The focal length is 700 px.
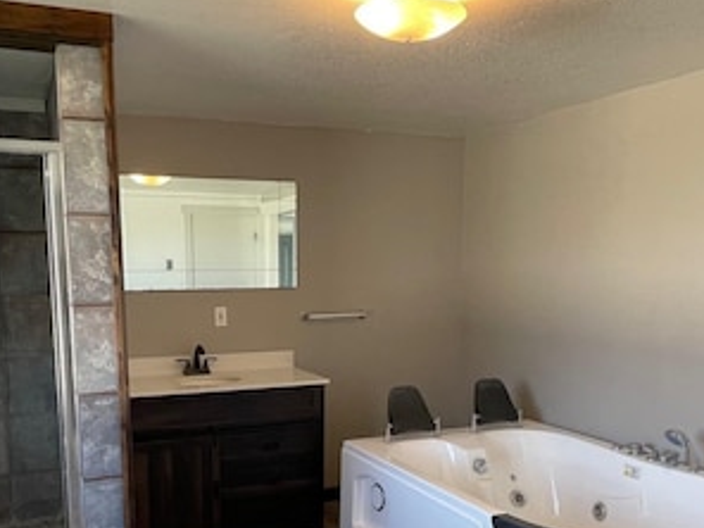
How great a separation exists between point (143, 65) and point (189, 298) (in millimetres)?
1365

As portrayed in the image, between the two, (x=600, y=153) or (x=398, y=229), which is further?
(x=398, y=229)

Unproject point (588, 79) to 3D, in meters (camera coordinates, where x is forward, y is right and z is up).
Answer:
(3.30, 0.99, 0.76)

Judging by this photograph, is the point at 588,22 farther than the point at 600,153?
No

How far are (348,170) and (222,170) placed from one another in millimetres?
765

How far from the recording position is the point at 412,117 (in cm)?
400

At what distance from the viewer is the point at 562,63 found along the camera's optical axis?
303 cm

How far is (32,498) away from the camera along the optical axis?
2.72m

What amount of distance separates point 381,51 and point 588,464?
2123 millimetres

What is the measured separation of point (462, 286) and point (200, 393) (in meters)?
1.97

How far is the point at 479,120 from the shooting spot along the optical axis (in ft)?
13.5

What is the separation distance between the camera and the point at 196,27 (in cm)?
244

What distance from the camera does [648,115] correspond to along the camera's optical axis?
3417mm

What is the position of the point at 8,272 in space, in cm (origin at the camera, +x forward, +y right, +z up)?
(312, -159, -4)

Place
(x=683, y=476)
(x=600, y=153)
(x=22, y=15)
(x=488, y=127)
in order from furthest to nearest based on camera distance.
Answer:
(x=488, y=127), (x=600, y=153), (x=683, y=476), (x=22, y=15)

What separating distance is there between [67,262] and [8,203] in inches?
32.6

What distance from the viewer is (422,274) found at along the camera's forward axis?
4.49m

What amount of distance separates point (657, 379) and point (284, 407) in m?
1.75

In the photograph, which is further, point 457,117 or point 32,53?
point 457,117

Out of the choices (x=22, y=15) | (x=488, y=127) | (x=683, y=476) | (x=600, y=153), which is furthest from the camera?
(x=488, y=127)

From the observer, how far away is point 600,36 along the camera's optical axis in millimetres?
2708

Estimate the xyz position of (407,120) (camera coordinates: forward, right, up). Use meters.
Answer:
(4.06, 0.28, 0.76)

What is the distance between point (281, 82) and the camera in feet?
10.4
